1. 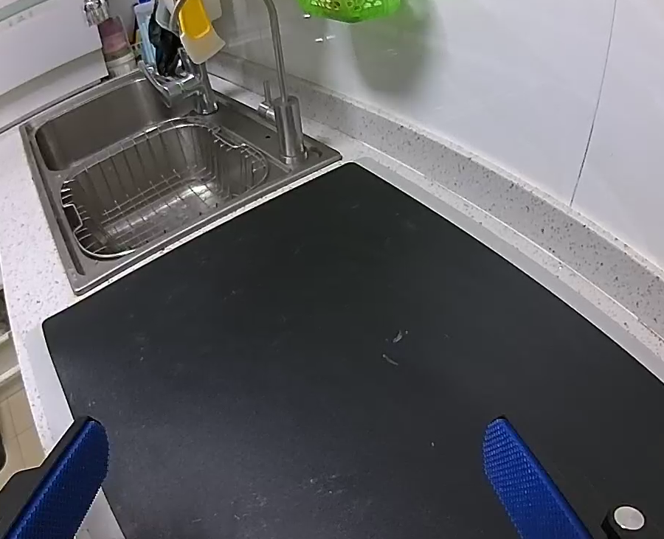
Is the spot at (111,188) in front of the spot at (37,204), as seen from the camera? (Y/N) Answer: N.
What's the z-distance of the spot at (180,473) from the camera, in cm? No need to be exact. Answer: 32
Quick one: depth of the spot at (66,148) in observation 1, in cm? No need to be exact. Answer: 97
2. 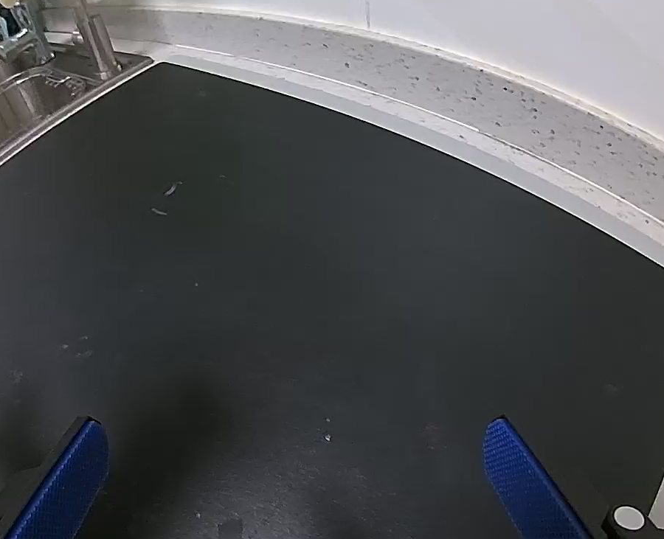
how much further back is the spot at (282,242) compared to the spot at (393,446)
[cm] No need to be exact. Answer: 9
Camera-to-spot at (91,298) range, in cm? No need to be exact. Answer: 28
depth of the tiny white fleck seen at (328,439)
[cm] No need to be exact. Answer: 21
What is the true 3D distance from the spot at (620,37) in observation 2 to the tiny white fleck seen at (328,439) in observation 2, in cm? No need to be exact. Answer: 32
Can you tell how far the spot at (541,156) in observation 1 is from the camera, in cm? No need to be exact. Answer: 44
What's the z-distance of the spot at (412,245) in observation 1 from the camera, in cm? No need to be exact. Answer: 49
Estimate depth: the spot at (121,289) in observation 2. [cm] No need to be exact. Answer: 28
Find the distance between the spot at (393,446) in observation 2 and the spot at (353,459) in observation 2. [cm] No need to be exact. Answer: 2
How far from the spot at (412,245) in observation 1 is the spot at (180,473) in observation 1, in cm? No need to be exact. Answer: 33
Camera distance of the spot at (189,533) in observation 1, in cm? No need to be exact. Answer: 28
